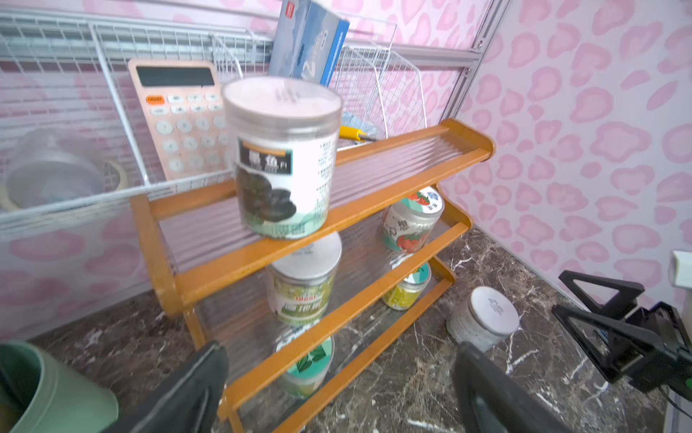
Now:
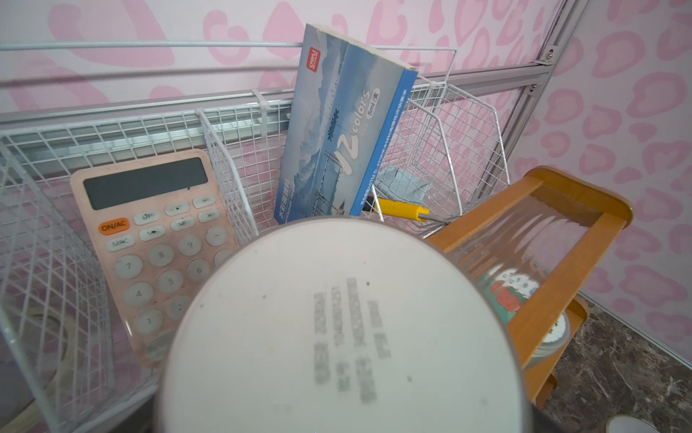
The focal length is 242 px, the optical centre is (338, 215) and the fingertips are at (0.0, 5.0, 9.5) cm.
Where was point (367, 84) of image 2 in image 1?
[321, 27]
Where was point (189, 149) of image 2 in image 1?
[202, 60]
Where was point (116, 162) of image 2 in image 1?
[155, 59]
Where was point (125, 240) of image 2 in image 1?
[162, 110]
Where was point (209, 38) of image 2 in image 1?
out of view
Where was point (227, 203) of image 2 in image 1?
[227, 102]
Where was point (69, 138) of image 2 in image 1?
[130, 35]
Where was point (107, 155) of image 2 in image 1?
[150, 53]
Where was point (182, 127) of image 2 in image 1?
[198, 43]
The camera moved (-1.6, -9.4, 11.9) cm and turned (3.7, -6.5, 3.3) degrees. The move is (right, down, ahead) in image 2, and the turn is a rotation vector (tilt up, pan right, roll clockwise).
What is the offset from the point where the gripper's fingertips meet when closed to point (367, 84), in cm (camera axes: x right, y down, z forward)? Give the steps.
Match in image 1: (321, 27)
Lens distortion: small, but non-square pixels can throw off triangulation
Depth ≈ 15.6 cm
Right of the camera ≈ 1.9 cm
Down from the camera ≈ -7.9 cm
From the fingertips = (right, down, depth) - fingertips = (1.9, -7.9, 15.6) - (0.0, 5.0, 9.5) = (1.9, -12.9, 6.1) cm
Would the fingertips close on that exact spot? no
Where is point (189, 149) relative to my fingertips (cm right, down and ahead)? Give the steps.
Match in image 1: (202, 60)
Lens distortion: small, but non-square pixels can throw off triangulation
Depth ≈ 19.9 cm
Right of the camera ≈ -12.2 cm
Down from the camera ≈ -5.1 cm
From the fingertips = (right, down, depth) - fingertips = (-12.2, -5.1, 19.9) - (0.0, 5.0, 9.5) = (-12.2, -10.1, 10.4) cm
Would the fingertips close on that exact spot? no
